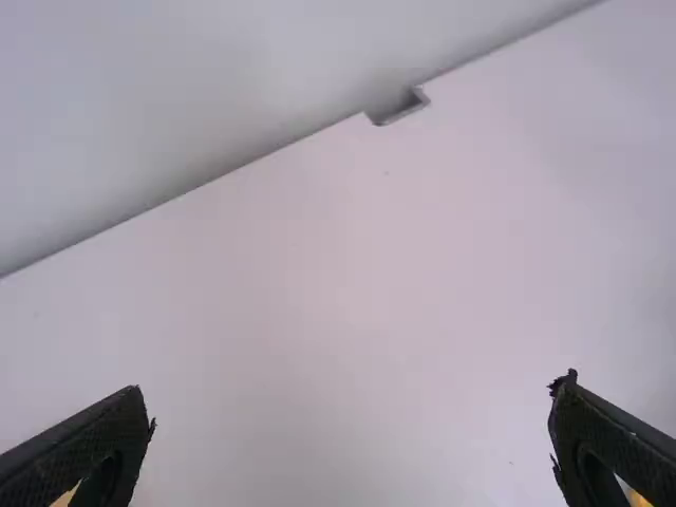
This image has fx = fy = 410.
**Question:** Note to self: check how much farther the surface at <298, 61> is from the camera than the surface at <448, 339>.
A) 4.6 centimetres B) 2.9 centimetres C) 7.3 centimetres
**Answer:** C)

**Question:** Depth-wise, which is further back, the surface at <100, 86> or the surface at <240, 157>?
A) the surface at <240, 157> B) the surface at <100, 86>
**Answer:** A)

**Question:** Say the depth of the surface at <262, 135>.
A) 61.8 centimetres B) 43.6 centimetres C) 87.7 centimetres D) 124.5 centimetres
**Answer:** B)

**Question:** Could you estimate how far the surface at <619, 227> is from the camera?
A) 57.9 centimetres B) 34.3 centimetres
**Answer:** B)

**Question:** What's the z-distance of the surface at <179, 454> from the camera?
A) 19.5 centimetres B) 29.6 centimetres C) 45.1 centimetres
**Answer:** B)

